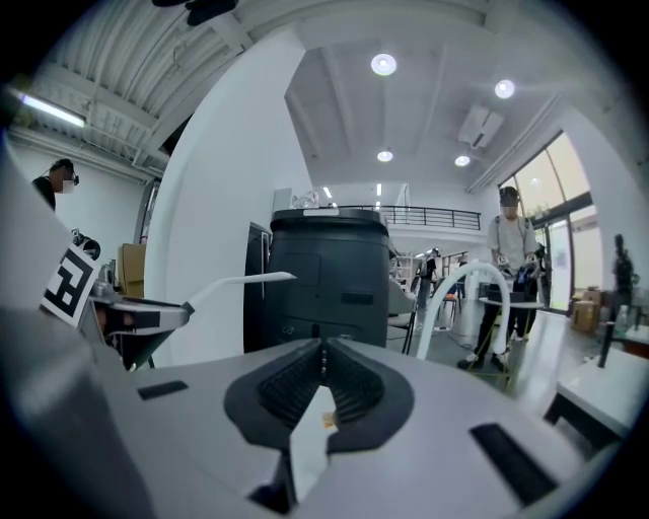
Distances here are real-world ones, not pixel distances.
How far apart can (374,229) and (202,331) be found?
0.632 metres

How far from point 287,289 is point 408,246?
5950 mm

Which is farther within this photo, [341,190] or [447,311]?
[341,190]

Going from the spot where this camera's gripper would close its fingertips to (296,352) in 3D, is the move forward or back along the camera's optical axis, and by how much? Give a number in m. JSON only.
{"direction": "back", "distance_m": 0.023}

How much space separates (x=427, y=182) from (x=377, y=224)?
240.80 inches

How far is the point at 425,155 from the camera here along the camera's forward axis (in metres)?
4.069

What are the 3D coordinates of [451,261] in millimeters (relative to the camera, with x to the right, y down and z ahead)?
(4654, -28, 4729)

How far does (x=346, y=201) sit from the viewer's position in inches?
229.64

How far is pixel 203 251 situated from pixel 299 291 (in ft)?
1.161

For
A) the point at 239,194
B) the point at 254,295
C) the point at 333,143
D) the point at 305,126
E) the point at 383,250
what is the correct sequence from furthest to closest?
the point at 333,143 > the point at 305,126 > the point at 254,295 > the point at 383,250 > the point at 239,194

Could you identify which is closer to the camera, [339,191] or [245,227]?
[245,227]

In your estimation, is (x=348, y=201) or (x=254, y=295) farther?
(x=348, y=201)

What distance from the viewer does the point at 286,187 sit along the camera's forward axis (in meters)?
2.088

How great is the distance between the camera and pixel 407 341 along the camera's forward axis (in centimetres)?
107.1

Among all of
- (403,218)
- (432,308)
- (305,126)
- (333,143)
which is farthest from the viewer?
(403,218)

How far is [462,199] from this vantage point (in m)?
4.334

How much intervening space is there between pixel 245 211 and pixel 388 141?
5631 millimetres

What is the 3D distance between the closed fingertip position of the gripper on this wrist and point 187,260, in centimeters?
35.2

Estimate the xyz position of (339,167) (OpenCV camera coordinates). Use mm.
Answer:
(514, -3578, 5280)

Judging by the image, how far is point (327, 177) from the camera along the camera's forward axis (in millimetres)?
5502

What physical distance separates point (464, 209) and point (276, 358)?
275.21 inches

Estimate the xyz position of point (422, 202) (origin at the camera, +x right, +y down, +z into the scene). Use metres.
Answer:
(3.530, -2.178, 4.854)

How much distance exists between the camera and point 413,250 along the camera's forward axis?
5444 millimetres

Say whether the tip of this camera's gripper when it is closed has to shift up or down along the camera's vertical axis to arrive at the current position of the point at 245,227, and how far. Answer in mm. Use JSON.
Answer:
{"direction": "up", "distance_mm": 161}

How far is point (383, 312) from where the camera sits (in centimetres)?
54.9

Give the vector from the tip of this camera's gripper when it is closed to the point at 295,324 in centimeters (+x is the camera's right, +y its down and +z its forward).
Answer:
(-11.0, 19.4, 46.1)

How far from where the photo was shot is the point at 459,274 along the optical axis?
0.194m
